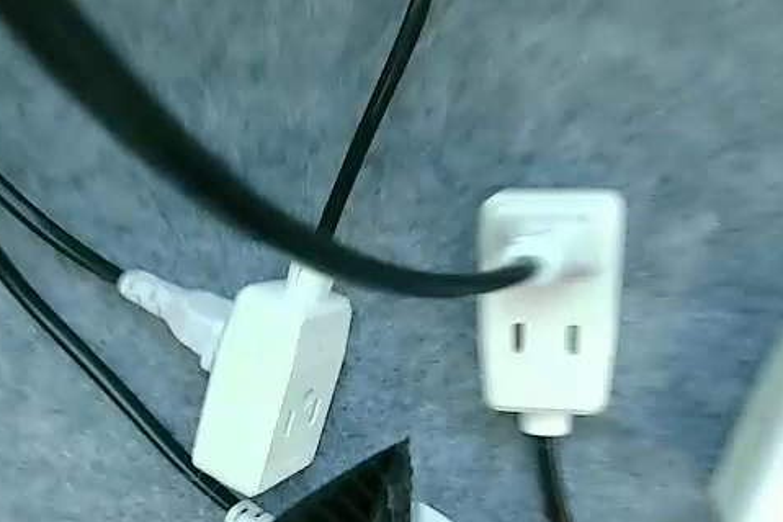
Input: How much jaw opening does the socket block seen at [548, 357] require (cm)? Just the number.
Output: 3.0
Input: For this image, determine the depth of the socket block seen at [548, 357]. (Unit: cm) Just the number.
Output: 16.0
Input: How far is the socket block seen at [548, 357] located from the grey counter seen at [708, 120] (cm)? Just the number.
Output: 6.1
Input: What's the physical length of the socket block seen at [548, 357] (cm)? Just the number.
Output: 5.7
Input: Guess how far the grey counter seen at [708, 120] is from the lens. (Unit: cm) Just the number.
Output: 15.9
